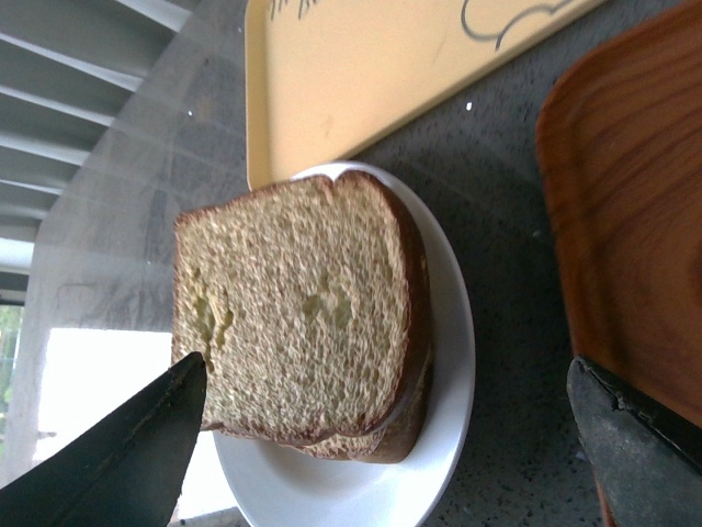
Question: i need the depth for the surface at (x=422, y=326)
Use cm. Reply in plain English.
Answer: Somewhere near 15.2 cm.

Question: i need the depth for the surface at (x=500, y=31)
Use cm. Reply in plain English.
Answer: Somewhere near 20.7 cm.

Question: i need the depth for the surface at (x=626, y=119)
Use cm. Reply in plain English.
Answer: Somewhere near 15.9 cm.

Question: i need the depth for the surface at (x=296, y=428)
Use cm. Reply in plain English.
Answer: Somewhere near 17.3 cm.

